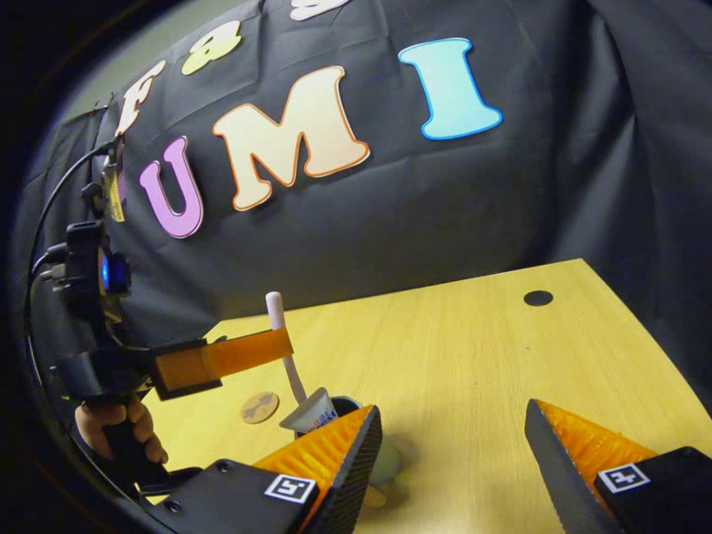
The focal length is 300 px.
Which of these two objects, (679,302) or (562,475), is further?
(679,302)

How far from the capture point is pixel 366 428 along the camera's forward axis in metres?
0.118

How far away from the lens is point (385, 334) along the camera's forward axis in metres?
0.526

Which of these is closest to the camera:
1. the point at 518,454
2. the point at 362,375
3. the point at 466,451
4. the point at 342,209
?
the point at 518,454

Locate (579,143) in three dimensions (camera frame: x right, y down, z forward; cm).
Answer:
(45.2, -32.8, 45.1)

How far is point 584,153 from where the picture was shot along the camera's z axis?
1.493ft

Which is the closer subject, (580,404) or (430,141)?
(580,404)

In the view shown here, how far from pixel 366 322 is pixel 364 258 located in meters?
0.178

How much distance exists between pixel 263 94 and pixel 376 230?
0.504 metres

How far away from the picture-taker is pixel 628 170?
0.419 meters

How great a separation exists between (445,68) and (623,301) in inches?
31.46

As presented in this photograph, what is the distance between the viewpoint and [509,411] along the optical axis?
10.21 inches

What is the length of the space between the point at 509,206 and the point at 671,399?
0.515 m

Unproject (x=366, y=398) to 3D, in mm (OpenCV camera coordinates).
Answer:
(3, 210, 382)

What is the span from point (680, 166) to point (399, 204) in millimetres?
657

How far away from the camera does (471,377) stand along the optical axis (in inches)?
13.38

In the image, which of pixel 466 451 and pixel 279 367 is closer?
pixel 466 451

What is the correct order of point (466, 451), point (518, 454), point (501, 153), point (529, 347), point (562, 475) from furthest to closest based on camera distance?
point (501, 153)
point (529, 347)
point (466, 451)
point (518, 454)
point (562, 475)

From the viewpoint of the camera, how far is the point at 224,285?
33.19 inches

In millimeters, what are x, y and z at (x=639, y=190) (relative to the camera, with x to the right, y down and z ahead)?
(624, -227, 421)

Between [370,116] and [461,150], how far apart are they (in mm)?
218

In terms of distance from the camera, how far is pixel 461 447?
24.4 cm

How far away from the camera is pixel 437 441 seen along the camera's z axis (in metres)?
0.264
